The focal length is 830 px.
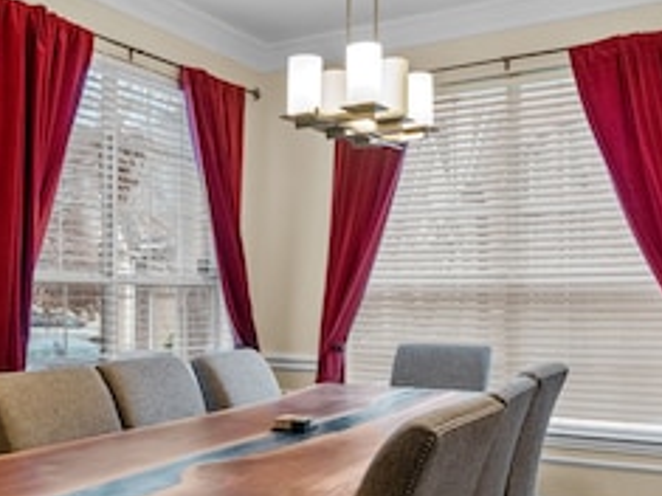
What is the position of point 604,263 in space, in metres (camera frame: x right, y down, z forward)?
(1.28, 0.09, 4.16)

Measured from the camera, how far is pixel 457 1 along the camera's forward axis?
14.3ft

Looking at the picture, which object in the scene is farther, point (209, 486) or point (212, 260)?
point (212, 260)

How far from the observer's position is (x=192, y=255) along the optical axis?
14.6ft

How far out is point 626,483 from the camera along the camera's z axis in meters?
3.96

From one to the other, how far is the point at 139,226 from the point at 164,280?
12.7 inches

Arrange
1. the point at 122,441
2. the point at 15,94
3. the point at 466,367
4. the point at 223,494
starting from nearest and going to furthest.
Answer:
1. the point at 223,494
2. the point at 122,441
3. the point at 15,94
4. the point at 466,367

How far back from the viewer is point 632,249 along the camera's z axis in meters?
4.12

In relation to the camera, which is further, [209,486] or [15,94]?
[15,94]

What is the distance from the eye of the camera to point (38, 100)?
10.6ft

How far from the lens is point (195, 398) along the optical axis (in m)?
3.17

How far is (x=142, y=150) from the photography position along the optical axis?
13.4 ft

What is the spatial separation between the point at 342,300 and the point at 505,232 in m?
0.93

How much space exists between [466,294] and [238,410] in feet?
5.78

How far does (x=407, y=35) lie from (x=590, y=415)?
2173 mm

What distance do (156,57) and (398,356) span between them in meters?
1.92

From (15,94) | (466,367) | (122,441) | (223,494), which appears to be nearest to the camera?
(223,494)

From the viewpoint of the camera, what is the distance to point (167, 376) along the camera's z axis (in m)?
3.07

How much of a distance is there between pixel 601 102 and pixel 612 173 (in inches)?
13.1

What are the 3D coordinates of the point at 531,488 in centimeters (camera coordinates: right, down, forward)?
(66, 81, 284)

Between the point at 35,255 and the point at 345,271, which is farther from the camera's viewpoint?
the point at 345,271

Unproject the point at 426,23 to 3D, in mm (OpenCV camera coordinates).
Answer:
(480, -1168, 4564)

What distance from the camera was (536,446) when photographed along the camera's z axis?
9.21 ft
